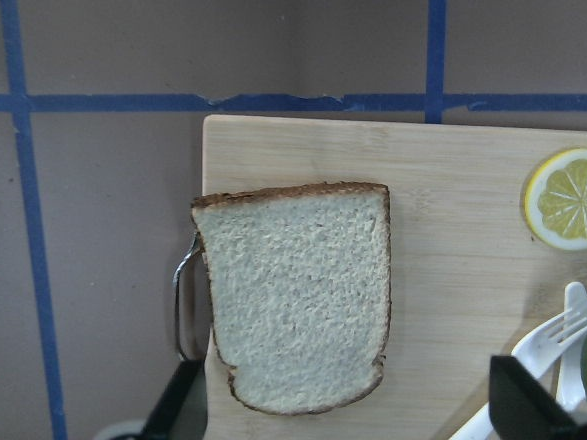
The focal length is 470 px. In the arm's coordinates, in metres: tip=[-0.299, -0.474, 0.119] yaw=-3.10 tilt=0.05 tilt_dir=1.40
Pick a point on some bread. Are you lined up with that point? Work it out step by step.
Bread: at (298, 255)
Where the gripper would land: (335, 288)
Gap right in the image ≈ -0.018 m
Gap up in the image ≈ 0.018 m
Image right, in the arm's axes = (cos(yaw), sin(yaw)) = (cos(-3.10), sin(-3.10)) = (-0.999, -0.042)
Image up, in the arm's axes = (-sin(yaw), cos(yaw)) = (0.042, -0.999)
Move = gap right · image right + gap up · image up = -0.018 · (-0.999, -0.042) + 0.018 · (0.042, -0.999) = (0.019, -0.017) m
Goal = tip + move = (-0.299, -0.474) + (0.019, -0.017) = (-0.280, -0.491) m
Length of the move = √(0.019² + (-0.017)²) = 0.025 m
Lined up (within 0.02 m)? 0.025 ≥ 0.02, so no
